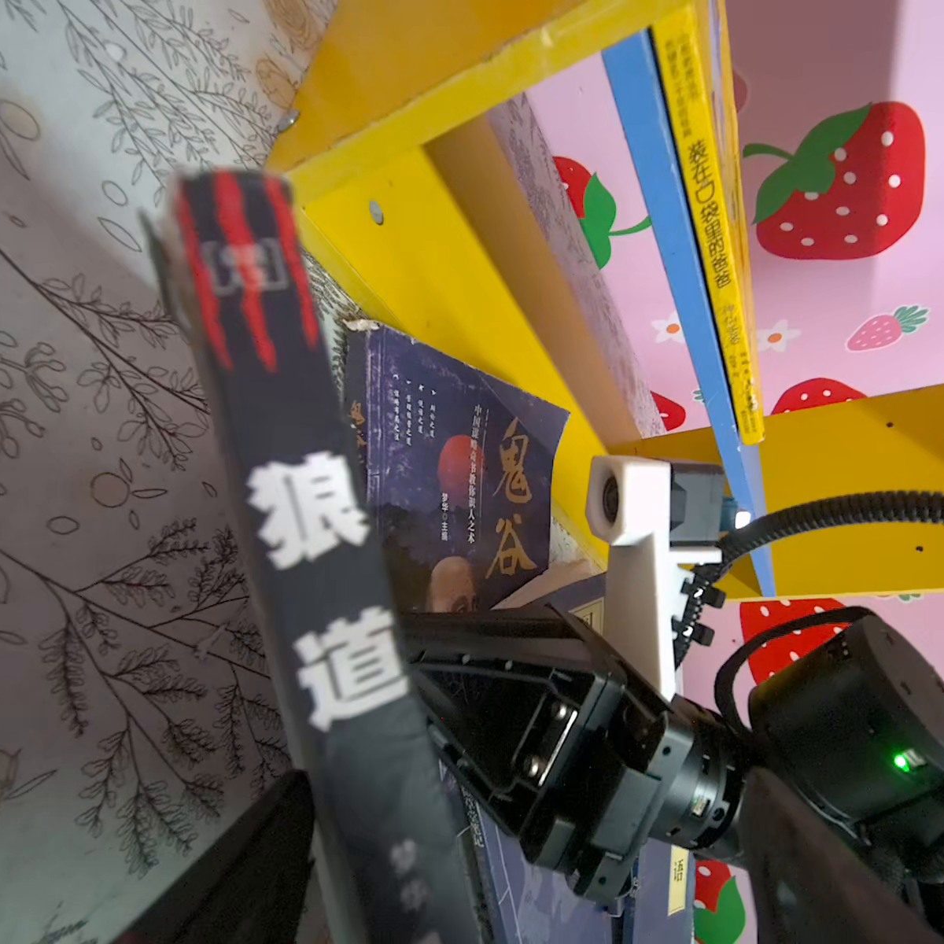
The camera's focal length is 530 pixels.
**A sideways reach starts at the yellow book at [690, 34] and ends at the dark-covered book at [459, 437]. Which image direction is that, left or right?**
left

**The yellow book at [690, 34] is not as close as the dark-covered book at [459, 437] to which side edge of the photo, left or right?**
left

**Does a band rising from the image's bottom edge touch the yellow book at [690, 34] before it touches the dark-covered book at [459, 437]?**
no

